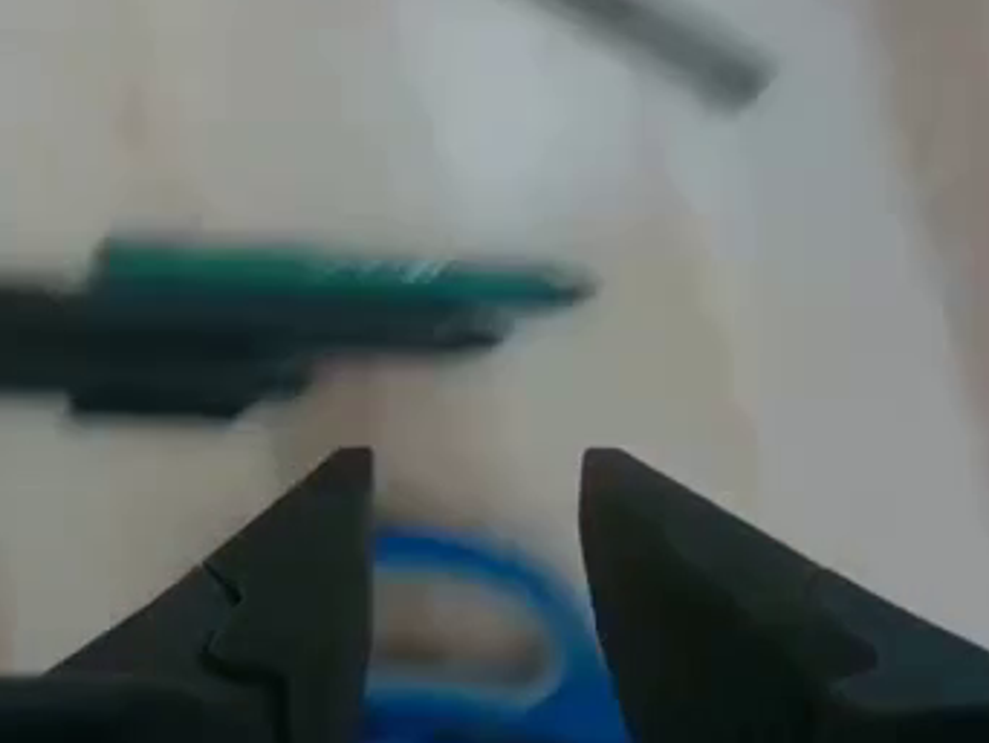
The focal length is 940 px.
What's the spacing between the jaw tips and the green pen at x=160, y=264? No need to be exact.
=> 8 centimeters
